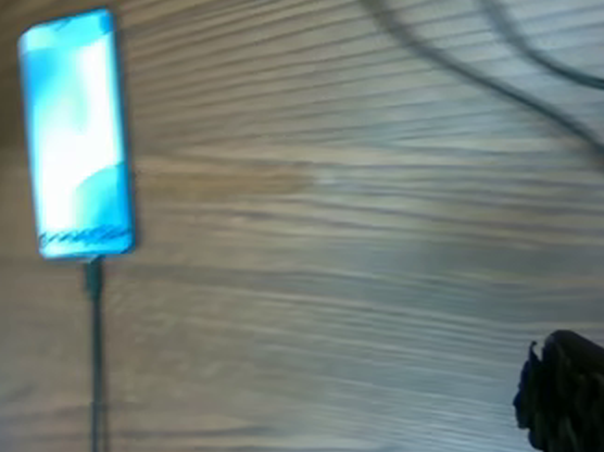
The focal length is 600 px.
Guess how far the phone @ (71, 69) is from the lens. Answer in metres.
~0.396 m
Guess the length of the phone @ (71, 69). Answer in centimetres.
~15.7 cm
